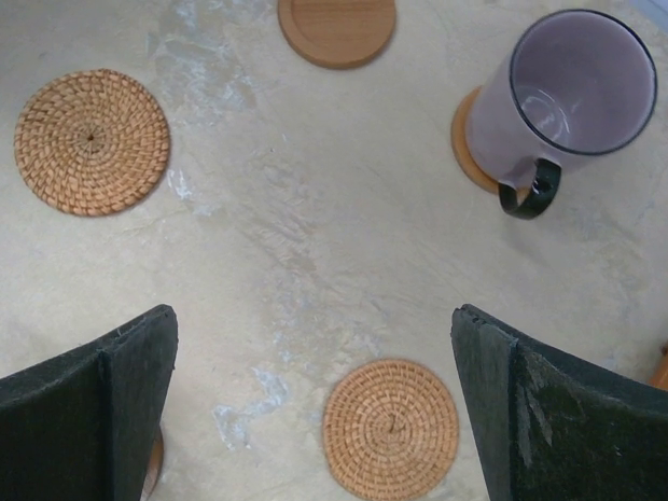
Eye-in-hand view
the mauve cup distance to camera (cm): 34.3
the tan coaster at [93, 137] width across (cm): 10.8
